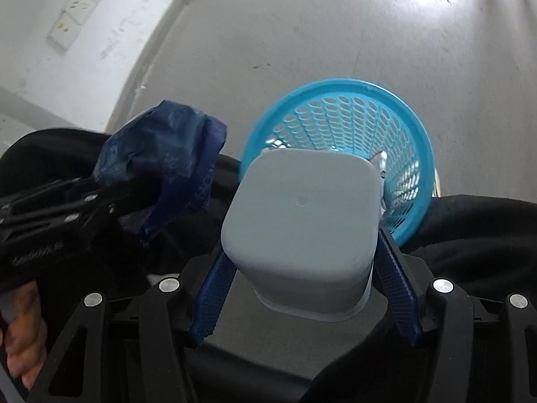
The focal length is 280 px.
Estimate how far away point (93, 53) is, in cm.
60.0
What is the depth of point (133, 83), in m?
0.79
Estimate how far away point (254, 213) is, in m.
0.10
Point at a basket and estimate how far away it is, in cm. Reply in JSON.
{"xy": [344, 115], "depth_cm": 47.4}
